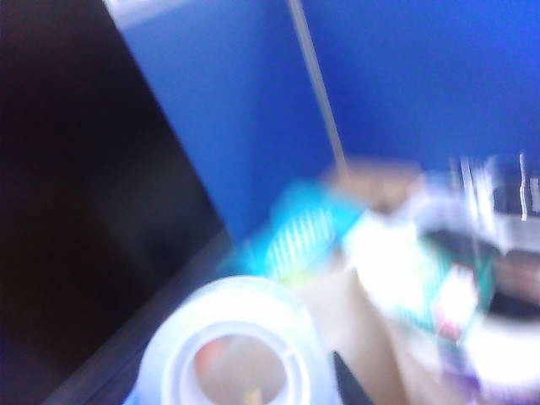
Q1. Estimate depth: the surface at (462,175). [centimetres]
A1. Roughly 58.3 centimetres

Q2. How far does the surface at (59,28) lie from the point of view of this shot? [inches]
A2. Roughly 11.4 inches

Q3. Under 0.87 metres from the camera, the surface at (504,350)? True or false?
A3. True

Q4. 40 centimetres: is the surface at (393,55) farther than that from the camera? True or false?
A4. True

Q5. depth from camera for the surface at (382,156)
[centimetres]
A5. Roughly 66.7 centimetres

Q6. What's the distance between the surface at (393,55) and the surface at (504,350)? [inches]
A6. Roughly 15.5 inches

